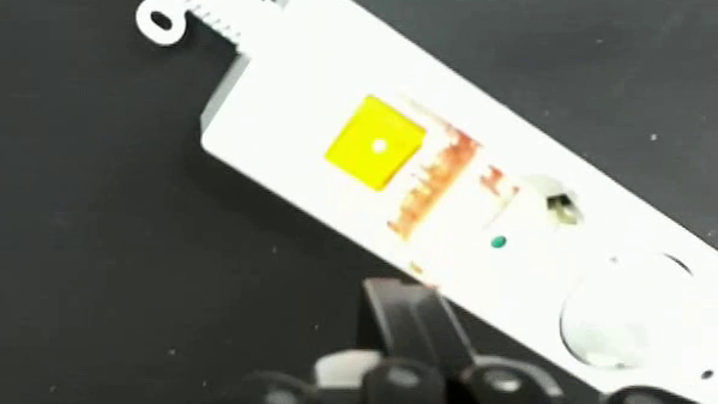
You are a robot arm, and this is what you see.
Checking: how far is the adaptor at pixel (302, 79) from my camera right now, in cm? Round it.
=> Roughly 22cm
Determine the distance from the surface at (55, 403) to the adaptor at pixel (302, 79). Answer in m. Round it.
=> Roughly 0.15m
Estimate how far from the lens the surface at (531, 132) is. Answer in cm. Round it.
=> Roughly 24cm
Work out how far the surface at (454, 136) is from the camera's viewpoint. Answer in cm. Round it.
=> Roughly 24cm
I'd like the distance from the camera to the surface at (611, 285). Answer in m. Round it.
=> Roughly 0.26m
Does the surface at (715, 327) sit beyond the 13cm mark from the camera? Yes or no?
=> Yes
